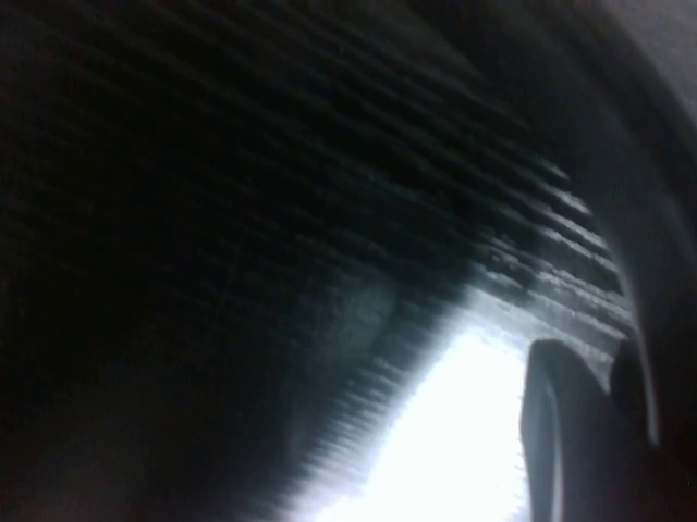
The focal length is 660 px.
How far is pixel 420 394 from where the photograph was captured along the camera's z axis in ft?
0.408

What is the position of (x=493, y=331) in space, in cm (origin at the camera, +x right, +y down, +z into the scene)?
(2.8, 1.2, 12.2)

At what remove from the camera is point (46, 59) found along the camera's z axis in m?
0.108

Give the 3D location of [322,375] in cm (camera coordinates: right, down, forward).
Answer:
(-0.3, 2.0, 12.3)

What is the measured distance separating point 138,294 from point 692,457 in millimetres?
89

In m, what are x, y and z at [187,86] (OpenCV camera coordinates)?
(-0.025, -0.030, 0.109)

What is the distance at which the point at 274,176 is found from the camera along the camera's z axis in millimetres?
113

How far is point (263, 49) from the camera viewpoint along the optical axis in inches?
4.27

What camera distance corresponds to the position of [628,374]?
0.337 ft

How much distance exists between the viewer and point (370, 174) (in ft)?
0.374

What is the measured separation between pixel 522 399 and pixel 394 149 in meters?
0.053

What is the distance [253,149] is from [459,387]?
58 mm

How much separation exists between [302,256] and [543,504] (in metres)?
0.056

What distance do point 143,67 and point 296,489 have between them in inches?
3.25

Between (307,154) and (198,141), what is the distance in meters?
0.018

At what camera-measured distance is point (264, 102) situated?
11.0 cm

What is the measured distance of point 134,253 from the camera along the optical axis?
11.6cm

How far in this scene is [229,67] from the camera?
0.357 ft
